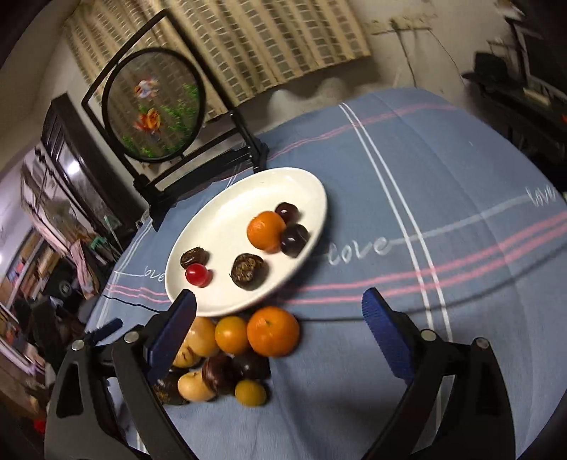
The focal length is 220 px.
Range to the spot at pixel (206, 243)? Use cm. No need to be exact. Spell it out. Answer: thirty-four centimetres
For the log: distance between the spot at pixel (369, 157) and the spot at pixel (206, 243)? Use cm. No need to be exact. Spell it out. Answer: twenty-nine centimetres
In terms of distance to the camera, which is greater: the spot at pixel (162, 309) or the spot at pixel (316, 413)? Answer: the spot at pixel (162, 309)
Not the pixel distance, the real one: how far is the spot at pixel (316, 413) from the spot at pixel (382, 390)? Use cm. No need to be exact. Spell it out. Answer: five centimetres
